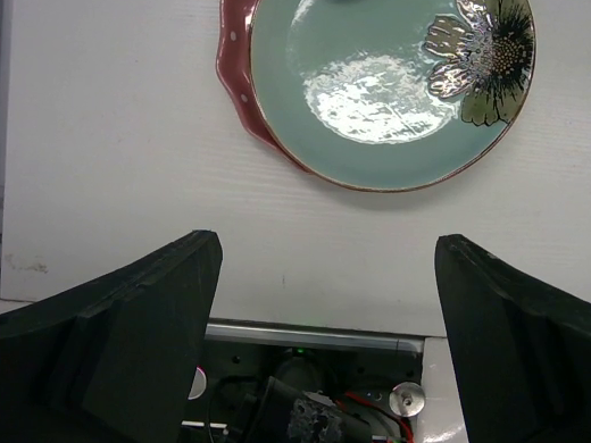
If the end effector travels 340 millimeters straight along where it's pointed, does it stop short of the mint plate near 380,68? True or false? It may not be in the frame, in which case answer 'skip'.
False
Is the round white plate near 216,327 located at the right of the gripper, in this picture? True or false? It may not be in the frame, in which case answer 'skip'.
skip
